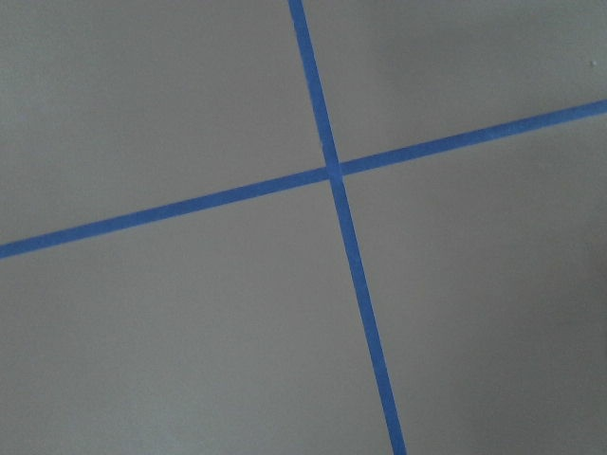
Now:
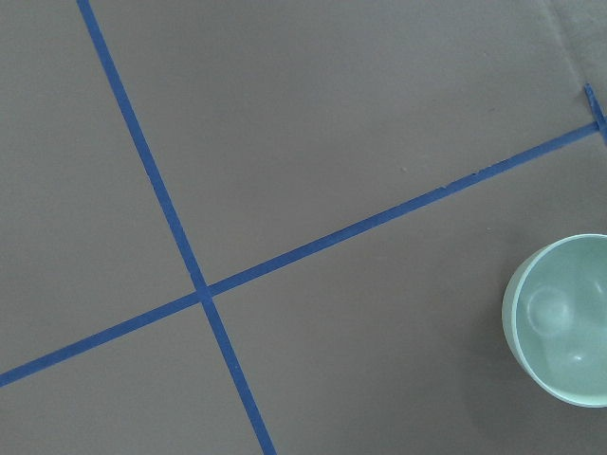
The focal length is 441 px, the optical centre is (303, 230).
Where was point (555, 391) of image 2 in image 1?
out of view
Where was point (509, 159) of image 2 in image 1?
out of view
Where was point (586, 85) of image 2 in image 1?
out of view
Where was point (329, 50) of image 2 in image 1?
out of view
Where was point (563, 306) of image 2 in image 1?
out of view
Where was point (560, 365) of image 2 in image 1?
out of view
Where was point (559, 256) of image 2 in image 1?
out of view
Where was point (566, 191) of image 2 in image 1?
out of view
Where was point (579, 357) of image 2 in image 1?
out of view
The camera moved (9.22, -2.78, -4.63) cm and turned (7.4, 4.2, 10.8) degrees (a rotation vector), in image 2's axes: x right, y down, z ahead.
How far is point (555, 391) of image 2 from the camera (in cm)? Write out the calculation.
Match in image 1: out of view, so can't triangulate
Depth ≈ 36.3 cm
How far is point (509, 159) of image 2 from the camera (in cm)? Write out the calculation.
Match in image 1: out of view, so can't triangulate
Depth ≈ 40.7 cm
